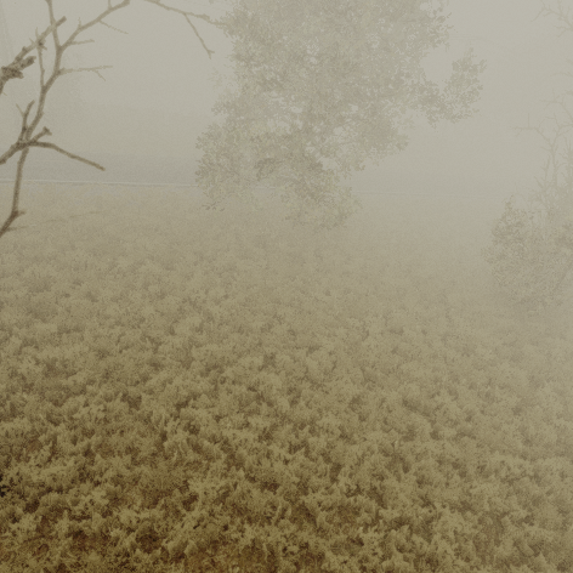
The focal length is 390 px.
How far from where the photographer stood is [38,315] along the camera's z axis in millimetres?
11242

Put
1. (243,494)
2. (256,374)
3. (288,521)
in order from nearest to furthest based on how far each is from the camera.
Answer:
1. (288,521)
2. (243,494)
3. (256,374)

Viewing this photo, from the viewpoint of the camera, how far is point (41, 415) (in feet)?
25.7

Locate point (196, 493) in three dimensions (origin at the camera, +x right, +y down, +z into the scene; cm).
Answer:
(-169, 387, 730)

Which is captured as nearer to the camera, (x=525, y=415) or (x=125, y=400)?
(x=125, y=400)

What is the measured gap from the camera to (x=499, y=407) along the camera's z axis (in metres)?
9.84

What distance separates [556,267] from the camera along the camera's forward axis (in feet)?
45.5

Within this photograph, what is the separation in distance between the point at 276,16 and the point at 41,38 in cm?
1195

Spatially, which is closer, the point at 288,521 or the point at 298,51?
the point at 288,521

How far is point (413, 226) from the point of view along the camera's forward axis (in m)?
21.9

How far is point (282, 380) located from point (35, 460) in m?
5.17

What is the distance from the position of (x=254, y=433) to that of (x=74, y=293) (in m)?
7.12

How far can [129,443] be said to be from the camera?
25.7ft

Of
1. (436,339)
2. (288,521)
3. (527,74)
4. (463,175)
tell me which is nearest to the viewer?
(288,521)

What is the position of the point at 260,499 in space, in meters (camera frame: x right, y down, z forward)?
(-0.47, 3.87, 7.09)

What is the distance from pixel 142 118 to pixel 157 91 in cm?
3363

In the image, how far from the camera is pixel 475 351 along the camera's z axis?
1211 centimetres

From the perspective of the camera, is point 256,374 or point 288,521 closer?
point 288,521

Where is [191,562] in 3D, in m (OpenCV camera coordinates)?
(-1.53, 4.45, 6.30)

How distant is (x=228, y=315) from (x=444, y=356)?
262 inches

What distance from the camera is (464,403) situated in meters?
9.95
